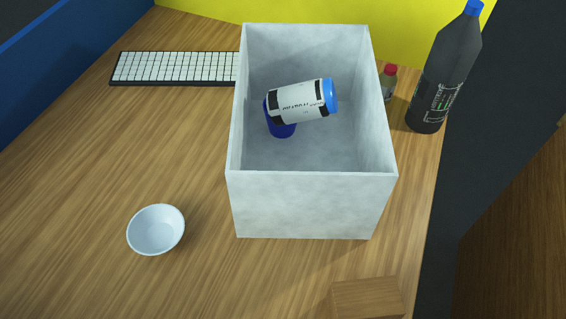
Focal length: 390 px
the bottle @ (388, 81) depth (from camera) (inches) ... 36.0
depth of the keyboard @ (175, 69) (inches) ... 40.0
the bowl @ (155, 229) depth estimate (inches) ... 29.7
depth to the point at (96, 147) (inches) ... 34.6
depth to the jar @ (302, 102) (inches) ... 29.1
